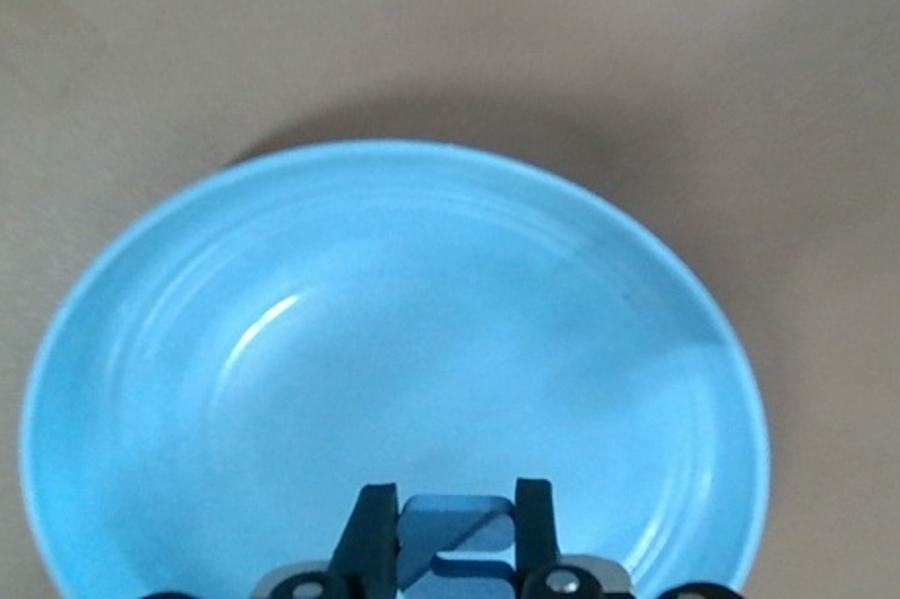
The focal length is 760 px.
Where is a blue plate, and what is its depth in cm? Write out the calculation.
Position in the image: (421, 317)
Opposite edges: (29, 389), (745, 361)
Span in the image = √((745 - 29)² + (389 - 361)²) = 717 px
Actual span ≈ 18.1 cm
Distance = focal length × actual span / span in the image = 760 × 18.1 / 717 = 19.2 cm
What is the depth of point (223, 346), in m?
0.206
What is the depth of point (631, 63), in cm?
19.2
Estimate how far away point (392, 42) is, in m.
0.189
